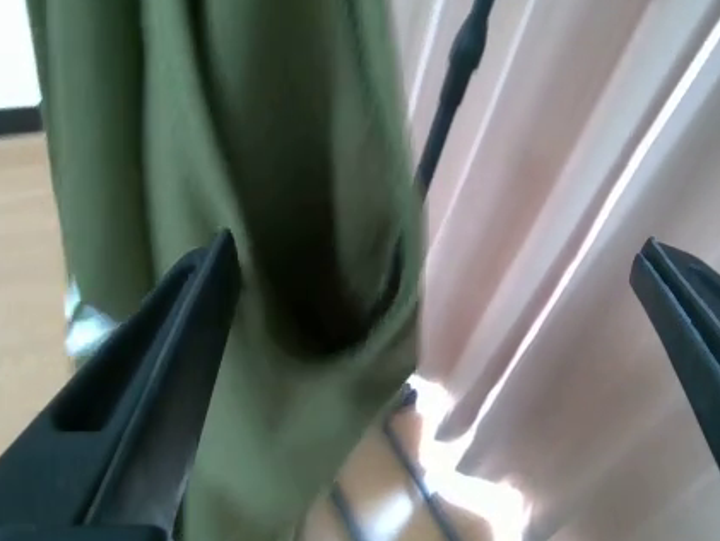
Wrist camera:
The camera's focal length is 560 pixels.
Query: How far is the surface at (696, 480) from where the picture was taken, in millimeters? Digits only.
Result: 669
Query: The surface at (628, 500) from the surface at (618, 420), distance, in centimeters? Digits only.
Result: 14
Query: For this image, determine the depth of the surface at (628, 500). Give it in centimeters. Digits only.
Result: 77
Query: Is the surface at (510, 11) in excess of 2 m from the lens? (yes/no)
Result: No.
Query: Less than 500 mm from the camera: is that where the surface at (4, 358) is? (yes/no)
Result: No.
